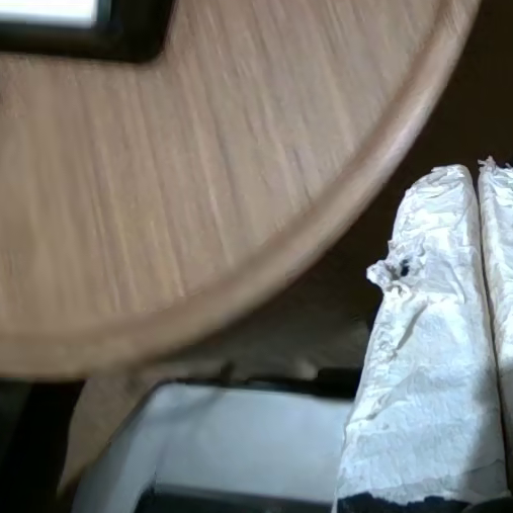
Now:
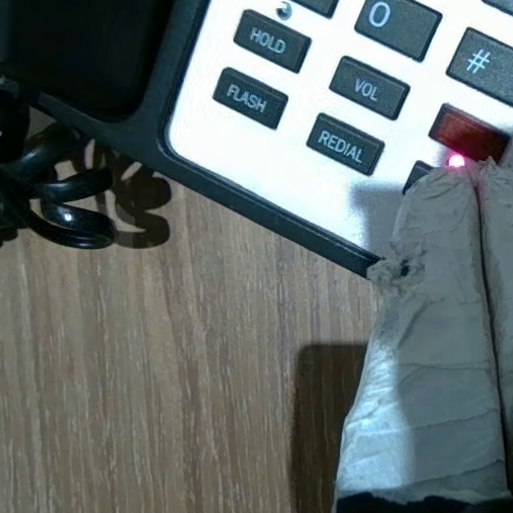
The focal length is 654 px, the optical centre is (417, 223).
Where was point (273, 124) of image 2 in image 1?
out of view
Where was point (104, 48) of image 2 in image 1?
out of view
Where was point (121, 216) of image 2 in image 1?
out of view
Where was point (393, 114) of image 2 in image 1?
out of view
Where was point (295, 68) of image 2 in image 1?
out of view
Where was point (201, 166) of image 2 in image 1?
out of view
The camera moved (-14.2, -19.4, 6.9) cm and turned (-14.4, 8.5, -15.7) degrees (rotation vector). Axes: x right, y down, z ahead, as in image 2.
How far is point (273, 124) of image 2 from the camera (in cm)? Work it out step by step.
Match in image 1: out of view, so can't triangulate
Depth by eye ≈ 13.7 cm
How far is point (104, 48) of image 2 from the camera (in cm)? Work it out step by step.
Match in image 1: out of view, so can't triangulate
Depth by eye ≈ 12.7 cm
